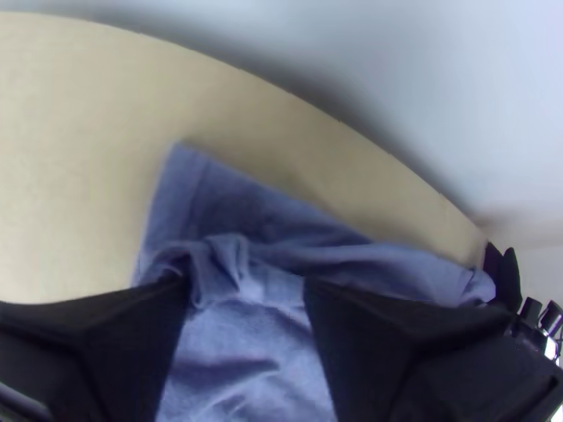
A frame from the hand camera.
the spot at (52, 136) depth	101mm
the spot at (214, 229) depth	149mm
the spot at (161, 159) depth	138mm
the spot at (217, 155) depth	159mm
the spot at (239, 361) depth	144mm
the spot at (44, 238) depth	95mm
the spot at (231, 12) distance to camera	227mm
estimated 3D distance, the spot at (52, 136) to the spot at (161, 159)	66mm
